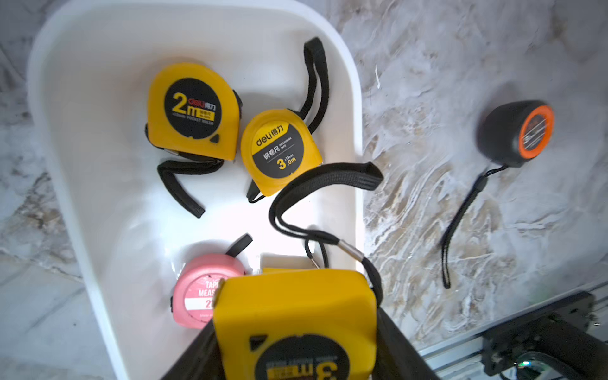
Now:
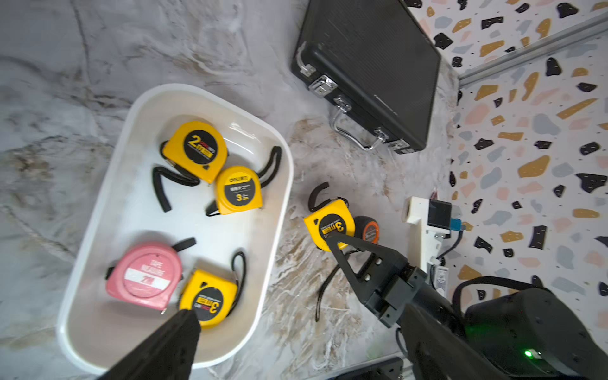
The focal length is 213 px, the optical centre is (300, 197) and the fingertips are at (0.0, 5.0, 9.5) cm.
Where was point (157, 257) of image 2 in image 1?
[210, 278]
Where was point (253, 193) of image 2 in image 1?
[301, 147]
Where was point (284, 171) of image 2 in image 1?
[341, 85]
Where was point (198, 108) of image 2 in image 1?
[153, 40]
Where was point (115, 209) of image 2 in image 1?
[138, 238]
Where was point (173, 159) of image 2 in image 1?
[168, 147]
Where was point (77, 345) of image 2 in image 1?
out of view
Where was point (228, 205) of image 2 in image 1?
[269, 181]
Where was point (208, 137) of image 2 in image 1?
[196, 87]
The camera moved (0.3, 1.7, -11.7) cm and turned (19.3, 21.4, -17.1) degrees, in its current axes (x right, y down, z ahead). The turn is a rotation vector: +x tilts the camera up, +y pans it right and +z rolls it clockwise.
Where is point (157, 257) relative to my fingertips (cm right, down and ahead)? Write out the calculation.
In image 1: (210, 278)
Lens distortion: small
Without the rotation = (210, 278) rotated by (-19.3, -21.4, 17.1) degrees = (-2, 359)
Shift in x = -2 - 157 = -159 px
Pixels from centre = -2 - 300 = -302 px
Depth = (focal length · move right - pixels from centre · move ahead) / shift = (213 · 0.3 - (-302) · (-11.7)) / (-159) = (63.9 - 3533.4) / (-159) = -3469.5 / (-159) = 21.8 cm
Right of the camera ≈ -14.6 cm
Down from the camera ≈ 5.7 cm
From the fingertips = (right, down, depth) - fingertips = (-14.6, 5.7, 21.8) - (0.0, 5.0, 9.5) = (-14.6, 0.7, 12.3) cm
Is that point where the fingertips would close? no
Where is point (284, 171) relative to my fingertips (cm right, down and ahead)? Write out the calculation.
In image 1: (341, 85)
Lens distortion: small
Without the rotation = (341, 85) rotated by (-19.3, -21.4, 17.1) degrees = (278, 170)
Shift in x = 278 - 284 = -6 px, too small to triangulate
Estimated depth ≈ 26.5 cm
Right of the camera ≈ -2.0 cm
Down from the camera ≈ -3.0 cm
From the fingertips = (right, down, depth) - fingertips = (-2.0, -3.0, 26.5) - (0.0, 5.0, 9.5) = (-2.0, -8.0, 17.0) cm
Is that point where the fingertips would close? no
